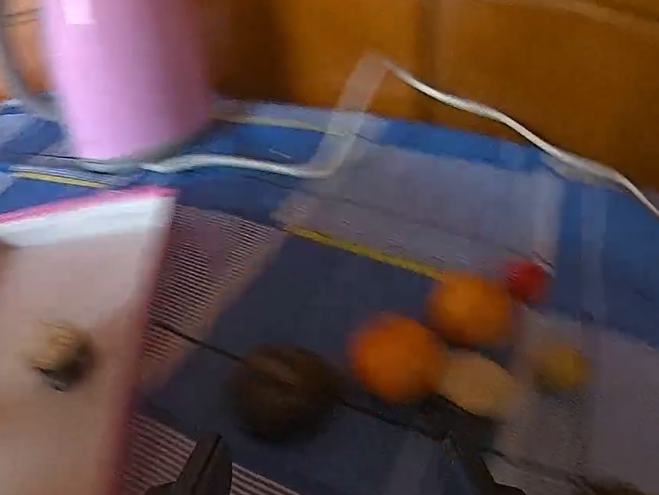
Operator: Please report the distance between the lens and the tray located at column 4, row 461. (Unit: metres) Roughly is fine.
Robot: around 0.18 metres
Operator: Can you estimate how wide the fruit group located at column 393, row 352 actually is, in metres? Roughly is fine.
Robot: around 0.04 metres
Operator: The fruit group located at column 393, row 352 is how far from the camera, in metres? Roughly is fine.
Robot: around 0.20 metres
